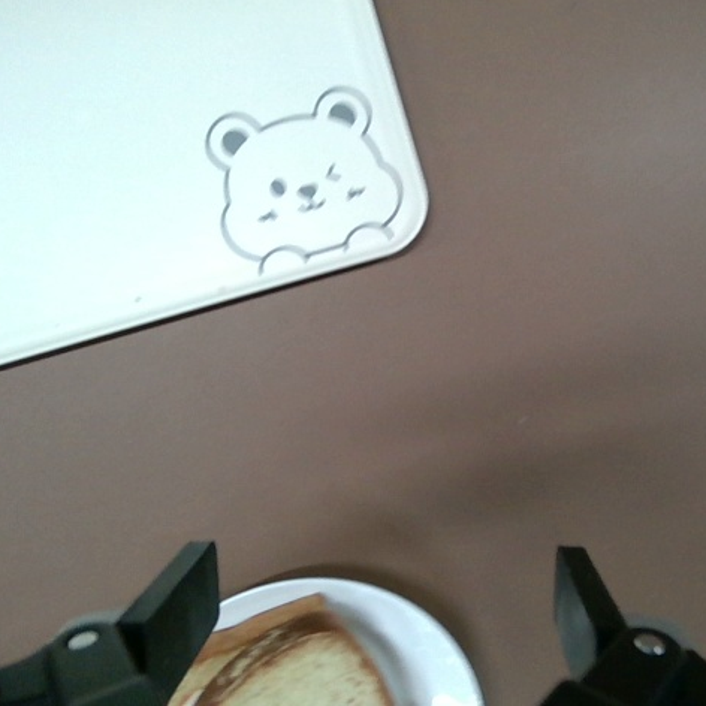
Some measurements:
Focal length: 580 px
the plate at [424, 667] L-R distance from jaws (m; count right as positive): 0.009
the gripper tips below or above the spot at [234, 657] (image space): above
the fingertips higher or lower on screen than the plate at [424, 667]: higher
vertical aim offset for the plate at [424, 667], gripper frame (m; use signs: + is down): 0.173
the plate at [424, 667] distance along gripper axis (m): 0.195
